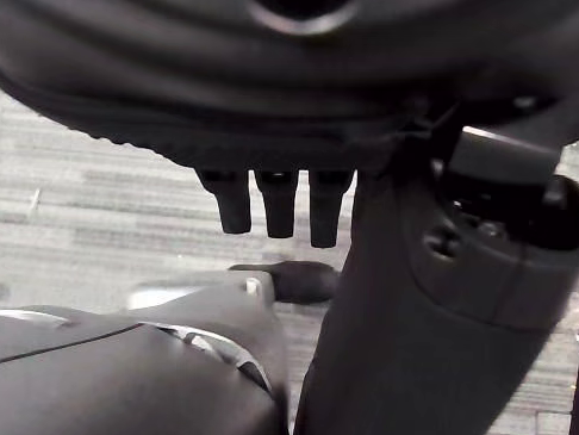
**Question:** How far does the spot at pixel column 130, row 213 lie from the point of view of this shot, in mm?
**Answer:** 689

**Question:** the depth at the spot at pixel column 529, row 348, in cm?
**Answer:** 5.2

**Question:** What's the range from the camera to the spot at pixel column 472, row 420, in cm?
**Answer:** 6.2

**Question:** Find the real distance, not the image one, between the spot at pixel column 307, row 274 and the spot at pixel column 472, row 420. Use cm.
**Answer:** 57.4

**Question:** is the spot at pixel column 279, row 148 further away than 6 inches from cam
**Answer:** no

